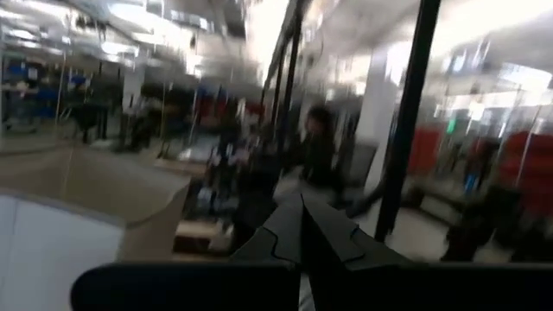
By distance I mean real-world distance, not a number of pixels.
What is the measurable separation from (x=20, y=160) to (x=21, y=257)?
21.6cm

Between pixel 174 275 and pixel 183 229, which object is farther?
pixel 183 229

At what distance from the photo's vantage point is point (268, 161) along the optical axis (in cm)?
58.7

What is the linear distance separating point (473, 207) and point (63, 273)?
923mm

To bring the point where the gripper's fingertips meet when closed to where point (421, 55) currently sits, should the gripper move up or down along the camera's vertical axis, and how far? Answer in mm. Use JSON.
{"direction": "up", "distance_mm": 261}

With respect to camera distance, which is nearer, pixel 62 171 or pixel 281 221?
pixel 281 221

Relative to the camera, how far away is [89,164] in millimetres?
623

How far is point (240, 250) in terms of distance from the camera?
0.063 meters

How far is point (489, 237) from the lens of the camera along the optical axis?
0.747m

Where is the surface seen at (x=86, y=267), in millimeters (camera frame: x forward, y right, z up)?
(362, -251, -143)

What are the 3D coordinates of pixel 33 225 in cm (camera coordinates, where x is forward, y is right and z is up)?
(35.4, -31.4, -8.6)

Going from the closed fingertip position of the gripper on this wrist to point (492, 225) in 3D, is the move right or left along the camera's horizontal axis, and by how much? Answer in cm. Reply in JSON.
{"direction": "right", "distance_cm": 56.3}

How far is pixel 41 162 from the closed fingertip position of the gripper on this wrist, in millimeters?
629

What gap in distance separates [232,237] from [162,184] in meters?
0.246

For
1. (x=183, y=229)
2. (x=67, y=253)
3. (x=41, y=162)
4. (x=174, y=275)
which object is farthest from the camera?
(x=183, y=229)

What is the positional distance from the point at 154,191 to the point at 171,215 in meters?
0.141

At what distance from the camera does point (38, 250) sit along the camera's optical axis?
0.359 meters

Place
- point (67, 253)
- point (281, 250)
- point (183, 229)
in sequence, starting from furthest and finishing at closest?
point (183, 229), point (67, 253), point (281, 250)

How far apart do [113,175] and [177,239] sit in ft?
0.742

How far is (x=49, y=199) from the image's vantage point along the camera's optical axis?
0.355 metres

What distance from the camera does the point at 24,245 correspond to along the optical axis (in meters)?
0.358

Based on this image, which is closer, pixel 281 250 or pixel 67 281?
pixel 281 250

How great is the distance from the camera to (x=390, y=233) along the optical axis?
72.0 cm

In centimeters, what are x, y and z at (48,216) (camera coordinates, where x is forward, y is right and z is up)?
(35.3, -29.3, -7.4)

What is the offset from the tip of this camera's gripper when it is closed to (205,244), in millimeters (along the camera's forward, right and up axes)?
(611, -199, -203)

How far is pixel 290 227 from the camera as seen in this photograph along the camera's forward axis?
75 mm
